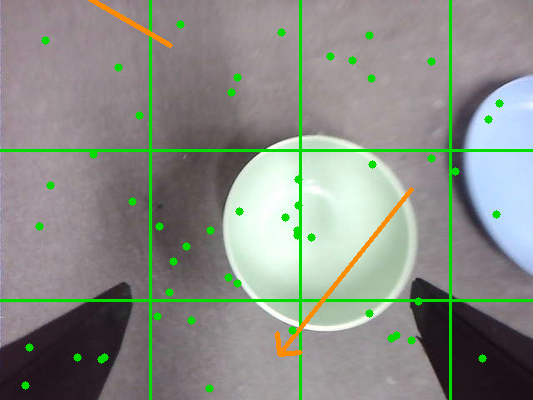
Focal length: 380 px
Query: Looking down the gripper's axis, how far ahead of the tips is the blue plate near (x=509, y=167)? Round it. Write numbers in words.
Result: Twenty-three centimetres
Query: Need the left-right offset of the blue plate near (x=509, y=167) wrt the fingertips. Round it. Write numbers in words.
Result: Right by twenty-two centimetres
